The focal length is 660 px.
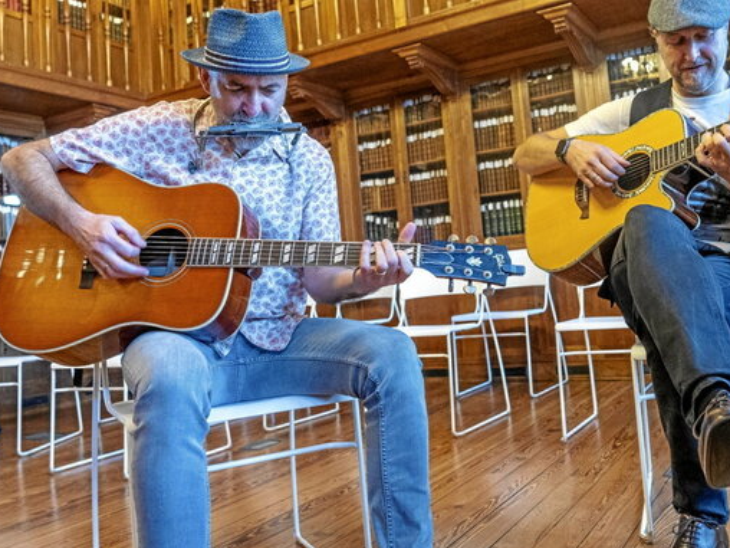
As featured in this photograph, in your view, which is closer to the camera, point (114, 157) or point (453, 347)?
point (114, 157)

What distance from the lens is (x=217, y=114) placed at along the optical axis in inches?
57.9

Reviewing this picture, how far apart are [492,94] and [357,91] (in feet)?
3.78

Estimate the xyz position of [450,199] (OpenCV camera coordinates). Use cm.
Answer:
(68, -59, 515)

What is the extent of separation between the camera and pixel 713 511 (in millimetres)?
1251

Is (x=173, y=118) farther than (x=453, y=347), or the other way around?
(x=453, y=347)

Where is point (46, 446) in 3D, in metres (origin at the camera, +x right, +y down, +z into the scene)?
(-1.55, 0.84, 3.35)

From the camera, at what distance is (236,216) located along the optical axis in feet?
4.32

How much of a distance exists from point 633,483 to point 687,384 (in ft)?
3.25

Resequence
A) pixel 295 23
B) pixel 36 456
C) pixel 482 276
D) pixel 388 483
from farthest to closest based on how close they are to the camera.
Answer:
pixel 295 23 → pixel 36 456 → pixel 482 276 → pixel 388 483

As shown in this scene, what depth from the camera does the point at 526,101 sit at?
492cm

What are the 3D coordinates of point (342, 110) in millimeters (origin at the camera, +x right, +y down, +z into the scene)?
(-185, -1396, 5616)

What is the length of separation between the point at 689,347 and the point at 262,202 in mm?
898

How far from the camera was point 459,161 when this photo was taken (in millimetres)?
5090

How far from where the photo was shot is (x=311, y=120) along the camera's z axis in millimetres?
5843

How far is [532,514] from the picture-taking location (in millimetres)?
1729

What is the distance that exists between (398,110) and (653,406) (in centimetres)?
326

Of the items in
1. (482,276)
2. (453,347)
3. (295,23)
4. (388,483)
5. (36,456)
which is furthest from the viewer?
(295,23)

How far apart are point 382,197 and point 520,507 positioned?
12.9 ft

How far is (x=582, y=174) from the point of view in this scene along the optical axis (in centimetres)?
155

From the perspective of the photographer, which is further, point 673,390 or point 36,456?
point 36,456

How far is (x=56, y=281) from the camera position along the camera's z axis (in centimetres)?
136

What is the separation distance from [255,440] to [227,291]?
195 centimetres
